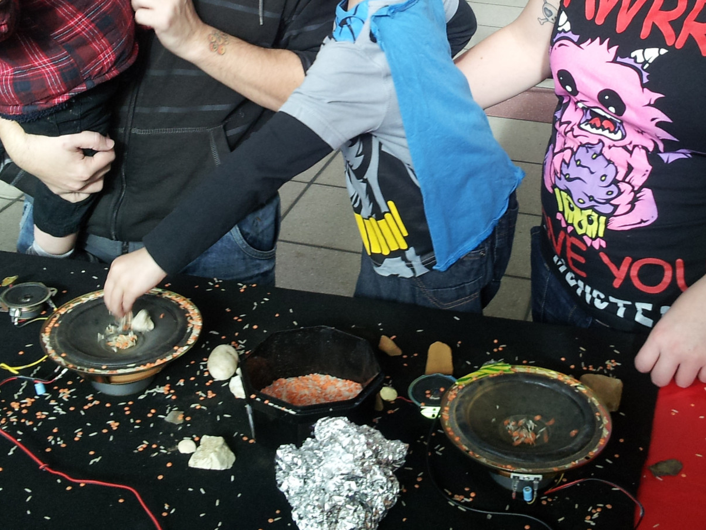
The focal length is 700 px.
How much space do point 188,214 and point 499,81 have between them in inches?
24.8

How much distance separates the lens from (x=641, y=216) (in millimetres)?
1042

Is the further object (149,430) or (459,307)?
(459,307)

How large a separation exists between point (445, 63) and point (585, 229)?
34 cm

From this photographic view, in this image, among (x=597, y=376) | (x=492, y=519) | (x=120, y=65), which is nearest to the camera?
(x=492, y=519)

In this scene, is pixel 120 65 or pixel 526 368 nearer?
pixel 526 368

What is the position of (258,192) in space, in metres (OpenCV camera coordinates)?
(-0.14, -0.10, 0.99)

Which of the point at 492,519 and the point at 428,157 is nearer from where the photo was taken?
the point at 492,519

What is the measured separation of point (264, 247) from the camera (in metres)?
1.43

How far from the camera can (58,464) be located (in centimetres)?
85

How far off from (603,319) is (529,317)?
1.12 metres

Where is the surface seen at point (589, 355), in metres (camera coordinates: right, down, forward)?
(0.35, 0.13, 1.03)

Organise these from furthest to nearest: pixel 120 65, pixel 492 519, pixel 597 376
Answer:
pixel 120 65 > pixel 597 376 > pixel 492 519

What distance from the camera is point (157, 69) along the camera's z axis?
48.5 inches

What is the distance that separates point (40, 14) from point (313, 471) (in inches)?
31.6

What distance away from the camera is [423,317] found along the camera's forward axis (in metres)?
1.11

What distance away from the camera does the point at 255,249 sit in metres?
1.40

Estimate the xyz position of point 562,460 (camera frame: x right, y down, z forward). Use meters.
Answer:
(0.23, 0.22, 0.77)

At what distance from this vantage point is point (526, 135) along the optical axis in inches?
127

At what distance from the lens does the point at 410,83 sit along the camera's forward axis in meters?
1.06

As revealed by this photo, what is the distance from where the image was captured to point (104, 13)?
3.61 ft

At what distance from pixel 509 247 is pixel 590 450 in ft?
2.18

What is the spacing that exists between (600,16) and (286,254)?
64.8 inches
